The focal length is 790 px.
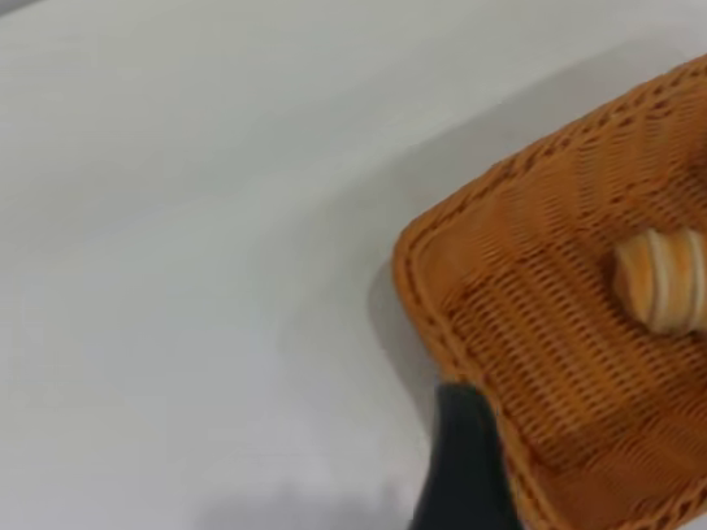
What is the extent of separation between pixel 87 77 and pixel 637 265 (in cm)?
39.0

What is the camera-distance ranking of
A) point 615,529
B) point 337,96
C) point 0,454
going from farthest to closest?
point 337,96 > point 0,454 > point 615,529

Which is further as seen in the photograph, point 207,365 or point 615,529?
point 207,365

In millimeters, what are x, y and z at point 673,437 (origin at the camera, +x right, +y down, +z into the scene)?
(184, 99, 466)

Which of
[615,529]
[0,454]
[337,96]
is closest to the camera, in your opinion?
[615,529]

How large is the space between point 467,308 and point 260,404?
0.471ft

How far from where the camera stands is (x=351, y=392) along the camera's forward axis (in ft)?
1.644

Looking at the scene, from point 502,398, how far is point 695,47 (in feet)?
0.983

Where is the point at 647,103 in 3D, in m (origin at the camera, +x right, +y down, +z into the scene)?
(0.172, -0.095, 0.471)

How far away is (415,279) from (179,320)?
172mm

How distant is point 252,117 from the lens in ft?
1.827

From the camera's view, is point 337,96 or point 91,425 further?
point 337,96

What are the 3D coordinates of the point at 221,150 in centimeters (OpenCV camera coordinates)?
(-9.1, -8.0, 54.9)

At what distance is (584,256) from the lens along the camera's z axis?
0.520 metres

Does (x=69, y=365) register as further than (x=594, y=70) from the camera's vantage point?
No

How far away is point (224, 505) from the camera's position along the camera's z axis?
1.569ft

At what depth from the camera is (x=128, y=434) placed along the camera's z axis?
48.9 cm

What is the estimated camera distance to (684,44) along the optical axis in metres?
0.583

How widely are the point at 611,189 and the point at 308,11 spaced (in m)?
0.250

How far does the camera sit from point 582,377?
0.496m

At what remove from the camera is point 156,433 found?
0.490m

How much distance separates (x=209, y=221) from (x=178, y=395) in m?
0.117

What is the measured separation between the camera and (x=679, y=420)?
1.576 feet
